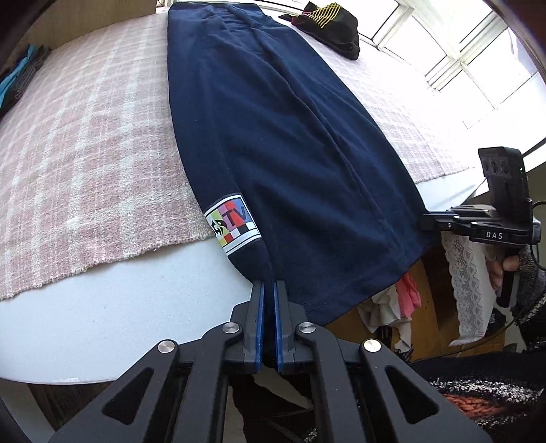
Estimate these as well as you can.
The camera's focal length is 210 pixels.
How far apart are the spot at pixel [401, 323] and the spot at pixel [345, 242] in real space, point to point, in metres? 0.688 metres
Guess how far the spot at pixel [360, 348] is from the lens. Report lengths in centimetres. 5.9 centimetres
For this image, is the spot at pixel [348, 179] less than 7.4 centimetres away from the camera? No
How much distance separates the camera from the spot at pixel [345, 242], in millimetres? 145 millimetres
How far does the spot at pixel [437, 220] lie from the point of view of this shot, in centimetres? 17.8 centimetres
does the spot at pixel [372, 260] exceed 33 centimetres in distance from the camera No
